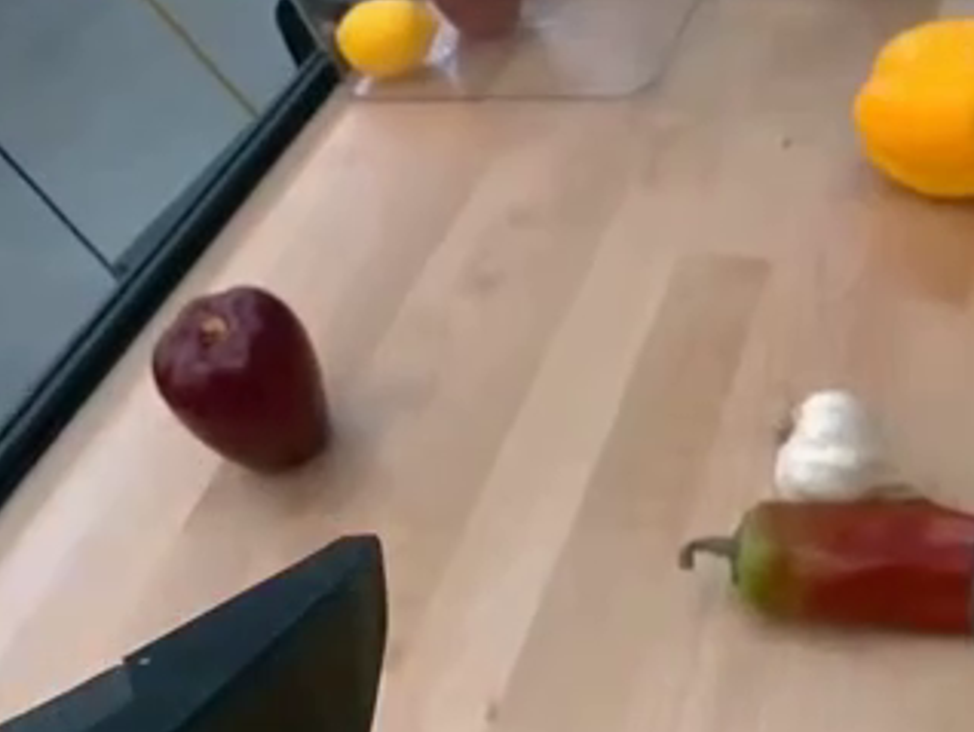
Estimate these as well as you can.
Would you say the red apple at <237, 372> is wider than 14 cm? Yes or no?
no

